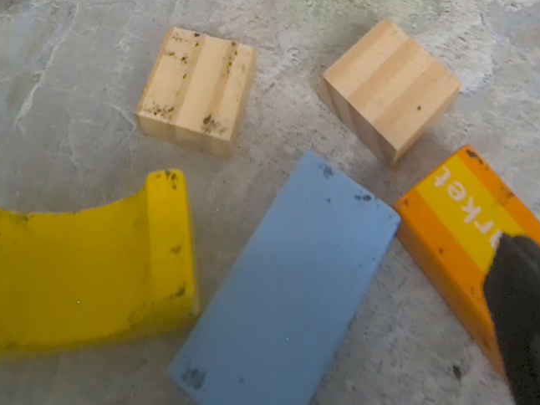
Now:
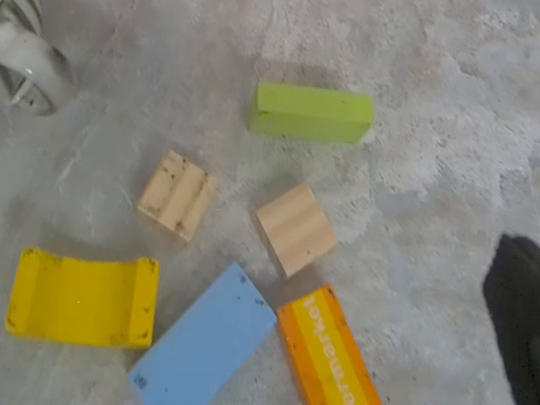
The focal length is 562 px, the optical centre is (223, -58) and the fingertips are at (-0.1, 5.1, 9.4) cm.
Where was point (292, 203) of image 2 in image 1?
[375, 47]
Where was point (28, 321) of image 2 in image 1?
out of view
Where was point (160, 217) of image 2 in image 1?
[176, 118]
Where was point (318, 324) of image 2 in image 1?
[468, 206]
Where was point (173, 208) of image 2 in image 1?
[193, 101]
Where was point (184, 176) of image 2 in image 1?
[200, 55]
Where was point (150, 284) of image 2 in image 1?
[176, 209]
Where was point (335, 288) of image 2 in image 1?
[476, 150]
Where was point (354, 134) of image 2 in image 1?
out of view
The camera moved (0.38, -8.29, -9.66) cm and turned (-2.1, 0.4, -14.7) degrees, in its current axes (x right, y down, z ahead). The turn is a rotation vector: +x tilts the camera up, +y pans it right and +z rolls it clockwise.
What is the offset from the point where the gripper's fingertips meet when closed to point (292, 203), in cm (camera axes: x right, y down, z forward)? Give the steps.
In image 1: (375, 47)
Lens distortion: small, but non-square pixels can throw off triangulation
Estimated depth ≈ 27.5 cm
Right of the camera ≈ 3.4 cm
Down from the camera ≈ 11.9 cm
Offset = (right, down, depth) − fingertips = (3.4, 11.9, 27.5) − (-0.1, 5.1, 9.4) = (3.5, 6.8, 18.1) cm
Would closing now pinch that exact spot? no
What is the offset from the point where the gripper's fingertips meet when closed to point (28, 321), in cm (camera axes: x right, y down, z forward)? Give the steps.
In image 1: out of view, so can't triangulate
Estimated depth ≈ 22.6 cm
Right of the camera ≈ -7.8 cm
Down from the camera ≈ 14.2 cm
Offset = (right, down, depth) − fingertips = (-7.8, 14.2, 22.6) − (-0.1, 5.1, 9.4) = (-7.7, 9.1, 13.2) cm
Would closing now pinch that exact spot? no
